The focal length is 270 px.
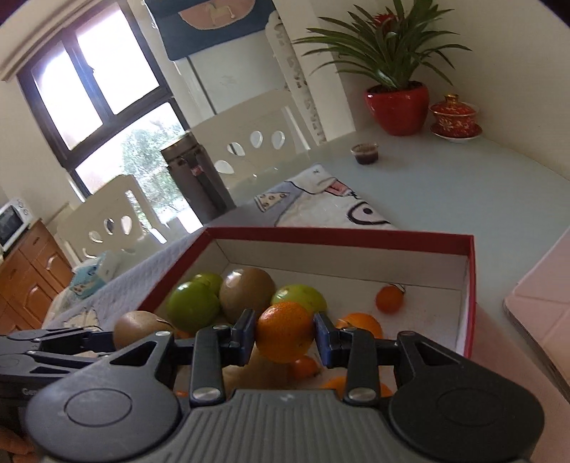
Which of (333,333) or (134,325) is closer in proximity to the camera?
(333,333)

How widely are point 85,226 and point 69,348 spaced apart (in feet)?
2.25

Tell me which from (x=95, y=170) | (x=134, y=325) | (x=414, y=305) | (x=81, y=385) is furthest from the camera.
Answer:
(x=95, y=170)

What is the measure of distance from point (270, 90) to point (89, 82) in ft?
5.20

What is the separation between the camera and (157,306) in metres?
0.28

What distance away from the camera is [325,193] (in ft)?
1.27

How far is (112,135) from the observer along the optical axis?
4.828 feet

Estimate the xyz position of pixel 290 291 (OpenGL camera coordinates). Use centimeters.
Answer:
(0.5, -3.3, -22.5)

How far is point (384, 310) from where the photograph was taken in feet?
0.70

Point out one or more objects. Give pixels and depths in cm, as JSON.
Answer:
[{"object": "small round orange tangerine", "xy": [285, 331], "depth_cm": 11.9}]

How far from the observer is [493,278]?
21.3 cm

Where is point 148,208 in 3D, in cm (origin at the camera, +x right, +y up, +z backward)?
(-39.6, 12.9, -69.9)

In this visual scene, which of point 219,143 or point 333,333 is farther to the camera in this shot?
point 219,143

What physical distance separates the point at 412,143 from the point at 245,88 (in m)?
0.80

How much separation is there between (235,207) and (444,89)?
21.53 inches

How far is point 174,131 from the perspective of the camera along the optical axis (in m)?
1.66

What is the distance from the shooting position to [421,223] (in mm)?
312

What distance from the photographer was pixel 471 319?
0.12 metres
